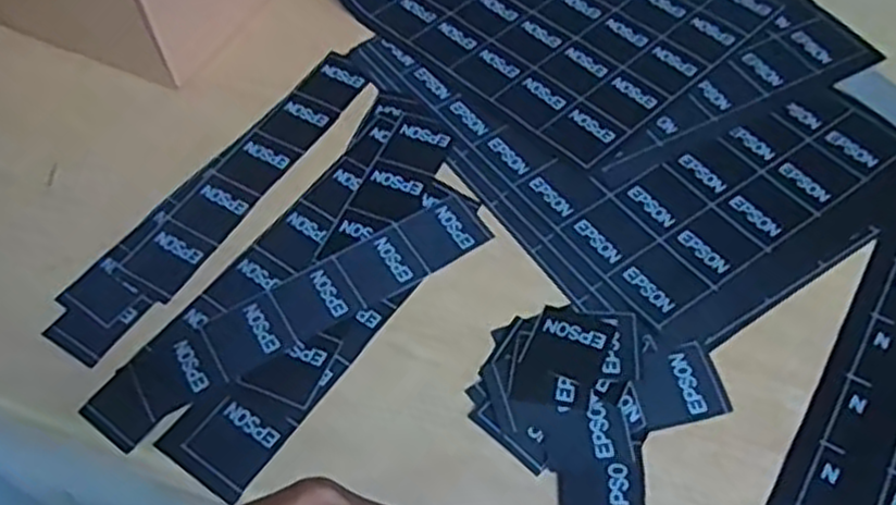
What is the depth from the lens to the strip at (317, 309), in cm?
43.9
